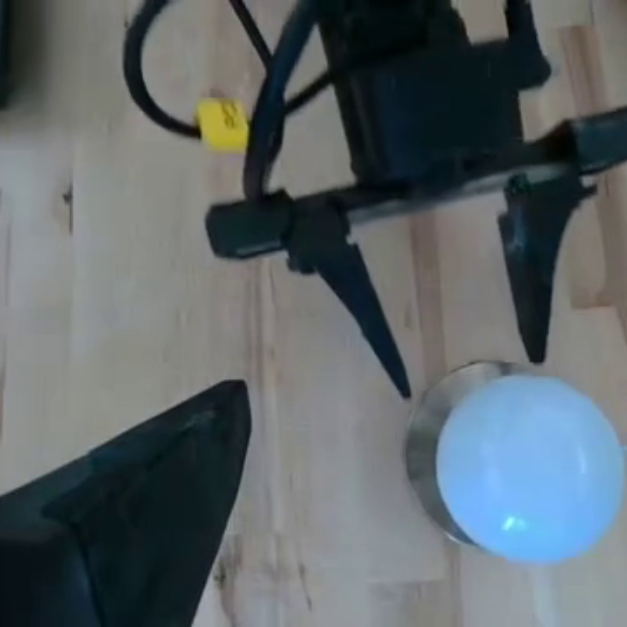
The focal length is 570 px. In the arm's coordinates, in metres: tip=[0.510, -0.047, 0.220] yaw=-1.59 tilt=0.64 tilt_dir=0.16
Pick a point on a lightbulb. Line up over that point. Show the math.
Lightbulb: at (530, 464)
Where the gripper would land: (452, 434)
Offset right in the picture: about 0.023 m
Offset up in the picture: about -0.010 m
Picture right, in the arm's axes = (cos(yaw), sin(yaw)) = (cos(-1.59), sin(-1.59)) = (-0.019, -1.000)
Picture up, in the arm's axes = (-sin(yaw), cos(yaw)) = (1.000, -0.019)
Move = offset right * picture right + offset up * picture up = 0.023 * (-0.019, -1.000) + (-0.010) * (1.000, -0.019) = (-0.010, -0.023) m
New position = tip + move = (0.510, -0.047) + (-0.010, -0.023) = (0.500, -0.070) m
Length of the move = sqrt((-0.010)^2 + (-0.023)^2) = 0.025 m
Lined up to begin with (within 0.02 m)? 0.025 >= 0.02, so no
